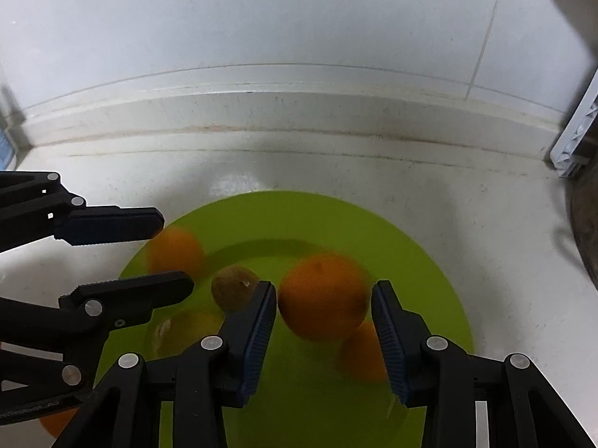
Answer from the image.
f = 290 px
what's the real distance the green plate seen at (346, 437) to the bigger orange seen at (323, 294)
No need to be exact. -> approx. 0.09 m
Quick check: width of the bigger orange seen at (323, 294)? No need to be exact. -> approx. 0.04 m
What distance separates the green plate from the camera? No need to be exact. -> approx. 0.12 m
